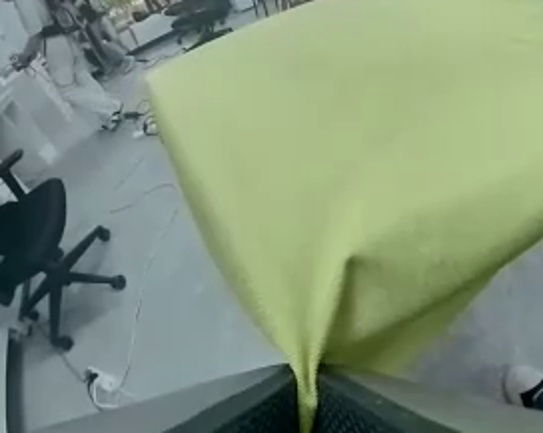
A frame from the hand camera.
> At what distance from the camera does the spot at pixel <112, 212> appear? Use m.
2.434 metres
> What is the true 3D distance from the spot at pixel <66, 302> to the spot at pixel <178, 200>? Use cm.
110.1 centimetres
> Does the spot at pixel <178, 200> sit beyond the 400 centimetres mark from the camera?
no
